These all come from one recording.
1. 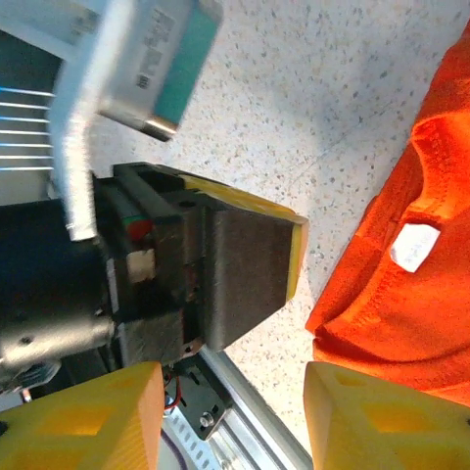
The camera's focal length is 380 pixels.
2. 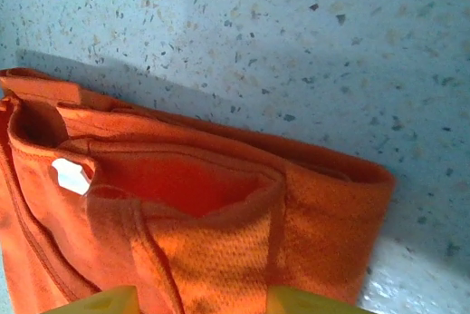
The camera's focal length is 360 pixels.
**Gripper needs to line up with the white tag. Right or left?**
left

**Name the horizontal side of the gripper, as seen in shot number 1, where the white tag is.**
right

